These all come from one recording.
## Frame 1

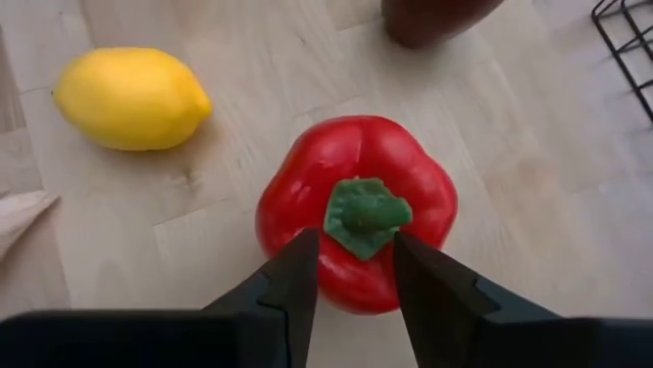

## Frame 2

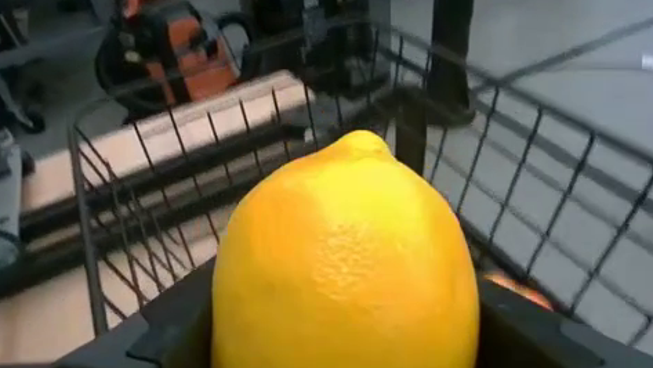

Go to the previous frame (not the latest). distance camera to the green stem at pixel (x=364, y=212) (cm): 11.1
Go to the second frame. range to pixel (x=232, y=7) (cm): 233.2
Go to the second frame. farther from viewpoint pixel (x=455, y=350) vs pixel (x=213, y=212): pixel (x=213, y=212)
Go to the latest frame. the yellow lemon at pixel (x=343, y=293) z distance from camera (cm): 6.8
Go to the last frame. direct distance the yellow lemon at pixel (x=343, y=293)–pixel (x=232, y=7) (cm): 249.9
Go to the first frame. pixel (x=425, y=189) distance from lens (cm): 11.5
